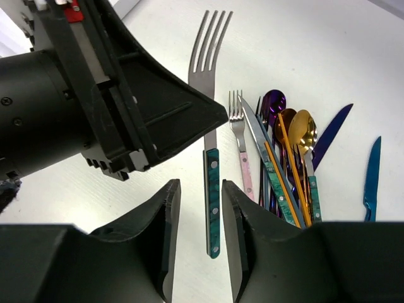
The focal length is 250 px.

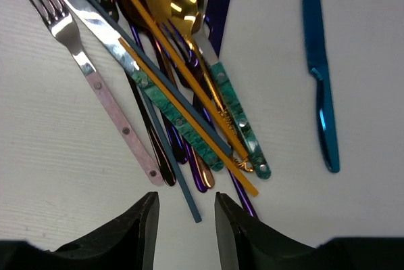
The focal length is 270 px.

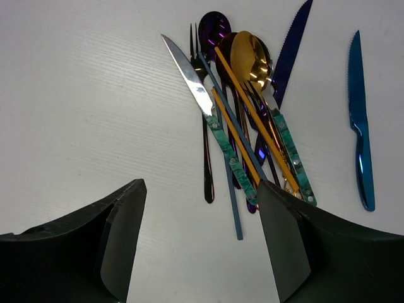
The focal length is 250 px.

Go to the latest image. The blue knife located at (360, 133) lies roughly 23.9cm from the fingertips.
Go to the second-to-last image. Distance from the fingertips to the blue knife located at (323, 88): 18.8cm.
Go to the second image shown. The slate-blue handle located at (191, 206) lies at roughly 25.4cm from the camera.
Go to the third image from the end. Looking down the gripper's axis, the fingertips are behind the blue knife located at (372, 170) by 15.1cm.
